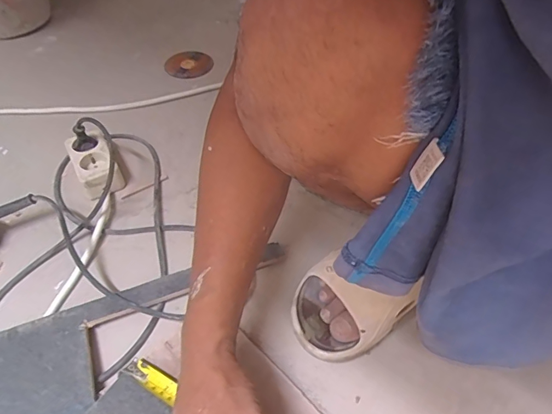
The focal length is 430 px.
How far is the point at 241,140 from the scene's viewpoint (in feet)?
1.245

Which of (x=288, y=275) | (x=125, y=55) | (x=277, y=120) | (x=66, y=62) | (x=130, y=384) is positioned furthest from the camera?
(x=125, y=55)

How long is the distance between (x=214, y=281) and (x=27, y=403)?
23.7 centimetres

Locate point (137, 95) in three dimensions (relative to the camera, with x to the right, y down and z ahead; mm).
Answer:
(-442, -355, 1358)

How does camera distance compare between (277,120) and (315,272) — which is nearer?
(277,120)

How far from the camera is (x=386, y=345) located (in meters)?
0.474

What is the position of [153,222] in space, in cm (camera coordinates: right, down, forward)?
(-16.9, 2.2, 58.9)

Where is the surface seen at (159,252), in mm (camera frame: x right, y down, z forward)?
(-151, 59, 552)

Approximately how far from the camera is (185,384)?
0.336m

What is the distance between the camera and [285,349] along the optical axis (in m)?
0.477

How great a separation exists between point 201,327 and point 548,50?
29.5 cm

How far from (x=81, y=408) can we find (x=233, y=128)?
0.998 ft

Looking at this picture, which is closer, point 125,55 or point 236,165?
point 236,165

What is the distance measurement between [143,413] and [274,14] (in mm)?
376

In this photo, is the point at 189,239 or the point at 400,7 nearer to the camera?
the point at 400,7

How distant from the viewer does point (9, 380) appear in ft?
1.415

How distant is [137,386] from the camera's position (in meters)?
0.422

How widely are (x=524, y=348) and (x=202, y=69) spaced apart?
2.573 feet

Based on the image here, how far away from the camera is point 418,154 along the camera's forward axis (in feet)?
0.647

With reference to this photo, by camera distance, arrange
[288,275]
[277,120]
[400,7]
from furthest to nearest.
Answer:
1. [288,275]
2. [277,120]
3. [400,7]

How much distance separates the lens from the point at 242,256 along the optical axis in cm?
37.4

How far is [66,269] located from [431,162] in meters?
0.497

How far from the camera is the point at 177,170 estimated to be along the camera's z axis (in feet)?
2.223
